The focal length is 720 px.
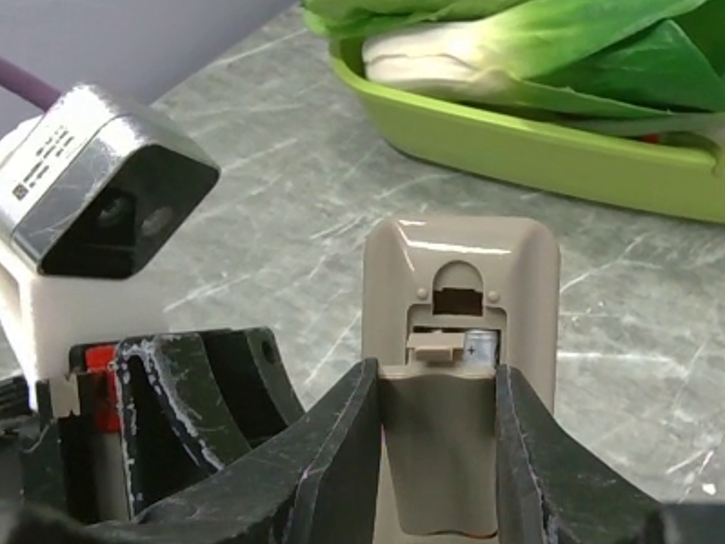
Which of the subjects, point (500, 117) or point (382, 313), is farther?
point (500, 117)

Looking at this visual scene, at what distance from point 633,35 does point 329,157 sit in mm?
260

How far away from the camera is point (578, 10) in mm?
381

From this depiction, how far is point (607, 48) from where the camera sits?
0.36 metres

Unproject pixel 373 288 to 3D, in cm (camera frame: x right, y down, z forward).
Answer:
(0.3, 0.4, 17.3)

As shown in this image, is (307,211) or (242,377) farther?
(307,211)

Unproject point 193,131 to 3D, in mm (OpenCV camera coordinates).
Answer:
(-133, -111, 596)

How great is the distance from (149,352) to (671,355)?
0.33 meters

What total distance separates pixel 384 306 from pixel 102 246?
67 millimetres

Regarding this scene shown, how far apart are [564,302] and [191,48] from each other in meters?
0.42

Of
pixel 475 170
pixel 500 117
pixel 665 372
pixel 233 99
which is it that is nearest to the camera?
pixel 665 372

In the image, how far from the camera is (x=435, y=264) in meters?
0.17

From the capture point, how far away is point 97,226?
170 millimetres

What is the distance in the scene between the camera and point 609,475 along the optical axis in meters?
0.08

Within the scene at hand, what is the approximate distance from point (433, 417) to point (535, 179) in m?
0.36

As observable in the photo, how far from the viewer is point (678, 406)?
1.260 ft

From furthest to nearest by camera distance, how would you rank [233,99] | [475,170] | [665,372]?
[233,99] > [475,170] > [665,372]

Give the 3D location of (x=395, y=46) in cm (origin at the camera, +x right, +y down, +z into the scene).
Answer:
(2.2, -14.3, 45.9)

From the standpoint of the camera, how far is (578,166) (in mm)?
439

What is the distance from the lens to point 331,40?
19.61 inches

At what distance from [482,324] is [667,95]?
0.839 ft

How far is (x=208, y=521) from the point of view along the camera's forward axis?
0.07 m

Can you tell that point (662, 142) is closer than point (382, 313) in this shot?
No
